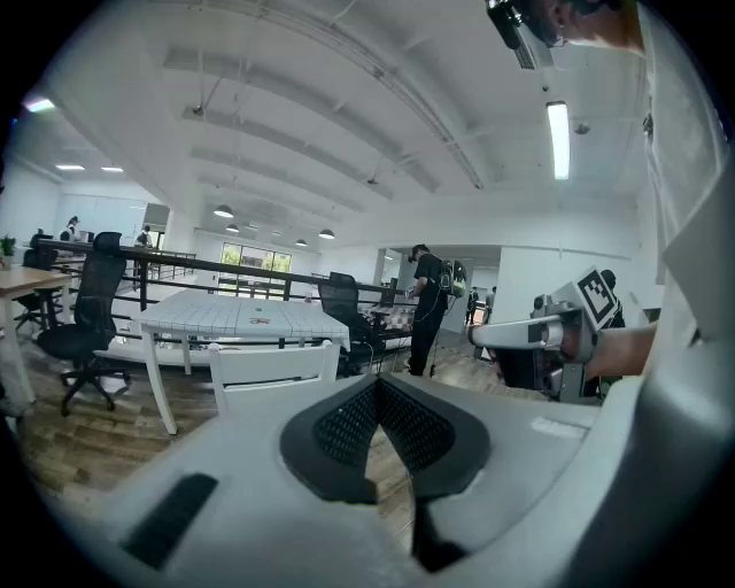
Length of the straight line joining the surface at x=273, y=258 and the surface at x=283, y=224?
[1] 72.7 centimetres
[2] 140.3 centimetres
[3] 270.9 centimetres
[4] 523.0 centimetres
[2]
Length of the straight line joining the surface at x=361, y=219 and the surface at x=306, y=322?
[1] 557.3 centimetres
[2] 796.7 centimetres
[1]
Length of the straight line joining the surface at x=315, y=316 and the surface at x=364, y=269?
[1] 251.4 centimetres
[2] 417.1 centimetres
[2]
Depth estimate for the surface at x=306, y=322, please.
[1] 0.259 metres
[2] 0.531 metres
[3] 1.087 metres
[3]
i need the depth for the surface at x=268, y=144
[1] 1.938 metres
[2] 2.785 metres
[2]
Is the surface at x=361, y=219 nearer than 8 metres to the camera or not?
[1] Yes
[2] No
[1]
